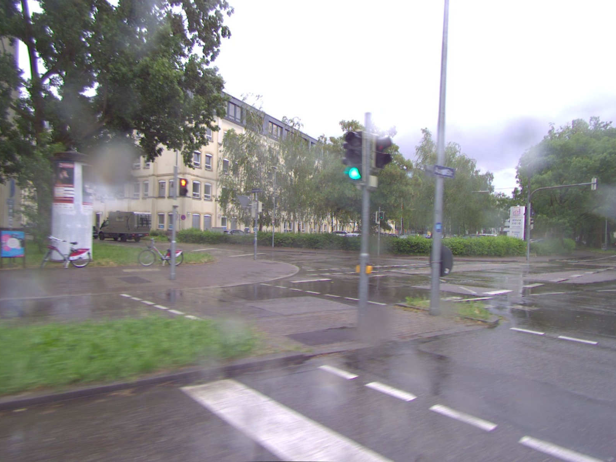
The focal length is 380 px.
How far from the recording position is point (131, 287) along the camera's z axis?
10.0 metres

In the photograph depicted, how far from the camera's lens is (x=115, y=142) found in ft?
78.2

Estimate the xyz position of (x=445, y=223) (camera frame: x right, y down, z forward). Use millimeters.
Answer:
(19659, -986, 55360)

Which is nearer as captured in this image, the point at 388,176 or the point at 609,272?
the point at 609,272

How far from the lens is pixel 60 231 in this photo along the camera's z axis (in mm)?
13641

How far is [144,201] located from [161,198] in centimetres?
259

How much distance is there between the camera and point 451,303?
26.2 ft

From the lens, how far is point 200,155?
156 feet

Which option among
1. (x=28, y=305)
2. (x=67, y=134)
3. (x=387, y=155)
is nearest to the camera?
(x=387, y=155)

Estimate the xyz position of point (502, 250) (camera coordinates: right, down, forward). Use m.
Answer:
(15.84, 1.51, 31.78)

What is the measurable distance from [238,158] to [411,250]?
17866 millimetres

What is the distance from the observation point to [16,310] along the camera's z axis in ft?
40.5

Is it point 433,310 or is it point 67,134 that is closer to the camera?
point 433,310

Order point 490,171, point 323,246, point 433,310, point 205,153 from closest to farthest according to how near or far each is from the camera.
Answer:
point 433,310 → point 323,246 → point 205,153 → point 490,171

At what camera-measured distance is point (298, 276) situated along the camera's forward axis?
1315 cm

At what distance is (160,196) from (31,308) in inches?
1239

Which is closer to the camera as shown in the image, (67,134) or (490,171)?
(67,134)

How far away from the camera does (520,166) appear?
4477 cm

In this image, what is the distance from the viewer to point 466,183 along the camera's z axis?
3995cm

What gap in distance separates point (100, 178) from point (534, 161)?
42.7 meters

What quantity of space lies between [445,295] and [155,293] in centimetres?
1115

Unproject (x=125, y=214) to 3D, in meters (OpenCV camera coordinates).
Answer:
(-19.35, -1.71, 39.24)

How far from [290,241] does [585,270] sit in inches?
866
